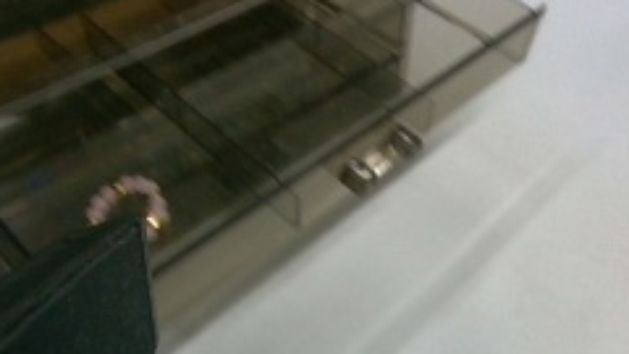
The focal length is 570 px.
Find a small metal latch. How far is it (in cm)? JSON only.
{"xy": [370, 169], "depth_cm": 20.0}
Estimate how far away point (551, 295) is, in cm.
27.2
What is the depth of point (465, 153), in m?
0.328
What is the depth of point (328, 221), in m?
0.288
